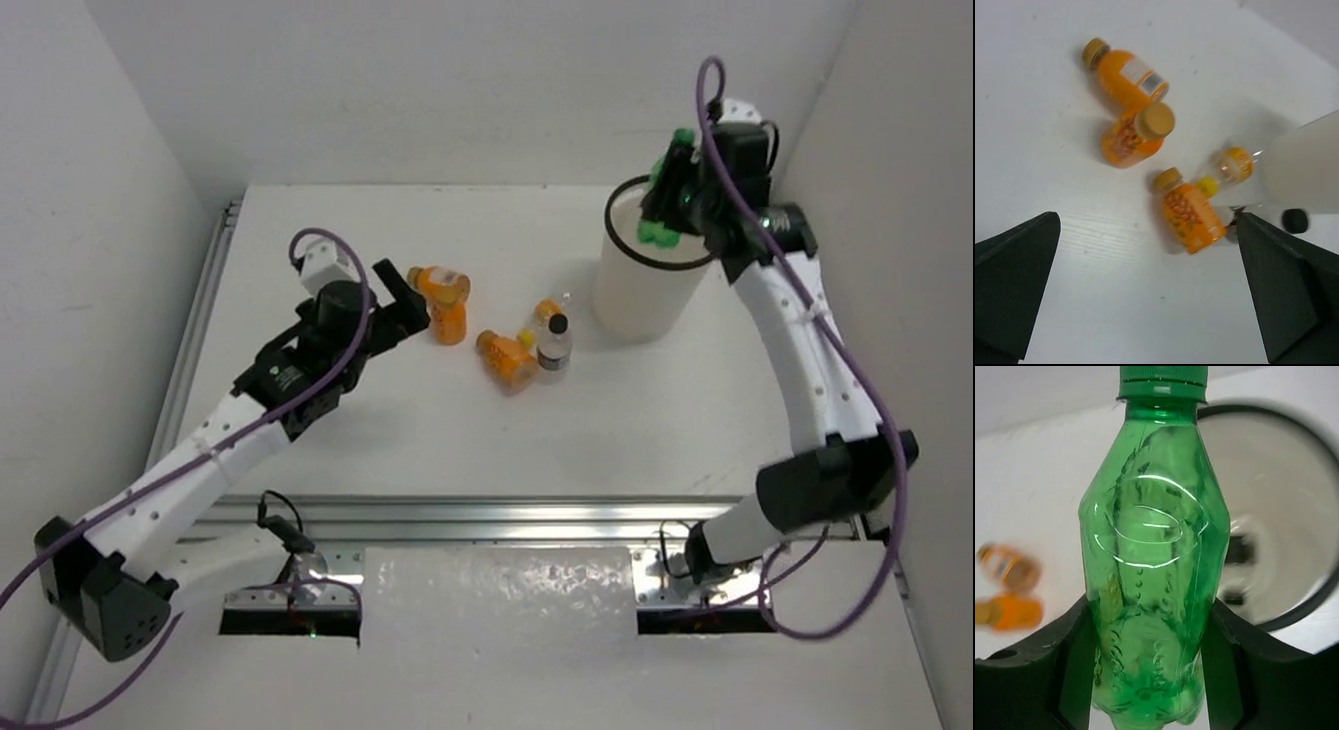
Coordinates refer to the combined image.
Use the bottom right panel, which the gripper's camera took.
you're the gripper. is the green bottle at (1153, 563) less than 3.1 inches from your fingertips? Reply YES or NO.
YES.
